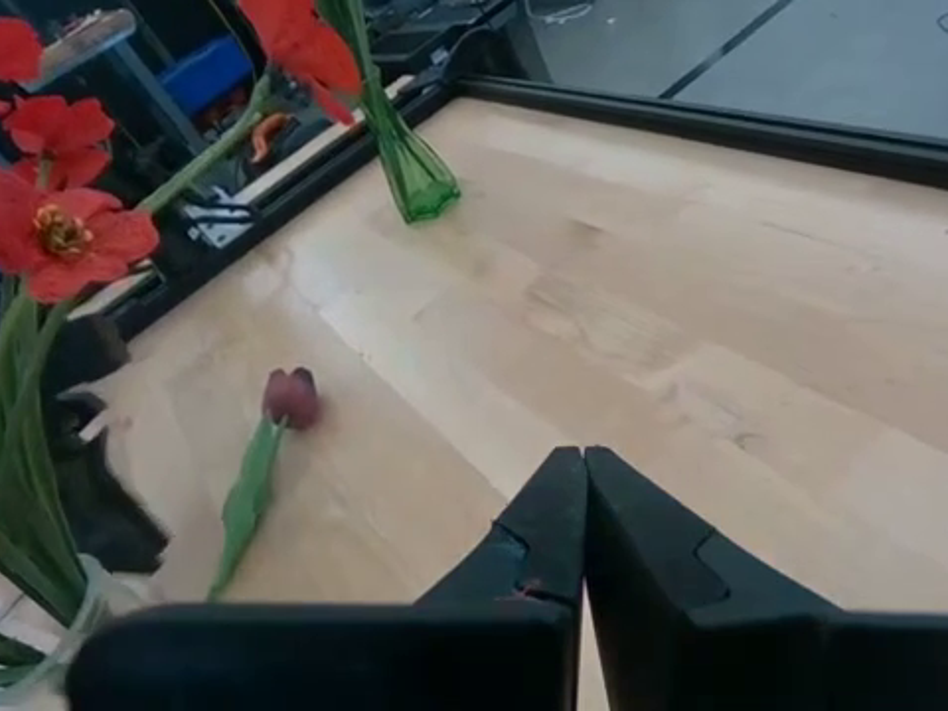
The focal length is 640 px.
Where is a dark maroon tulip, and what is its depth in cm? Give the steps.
Location: (293, 405)
Edge pixels: (263, 398), (318, 398)
Size in the image = 318 - 263 = 55 px
Actual size ≈ 3.7 cm
Depth = focal length · actual size / size in the image = 640 · 3.7 / 55 = 43.1 cm
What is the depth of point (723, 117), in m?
0.48
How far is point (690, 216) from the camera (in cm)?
44.0
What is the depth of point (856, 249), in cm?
36.0
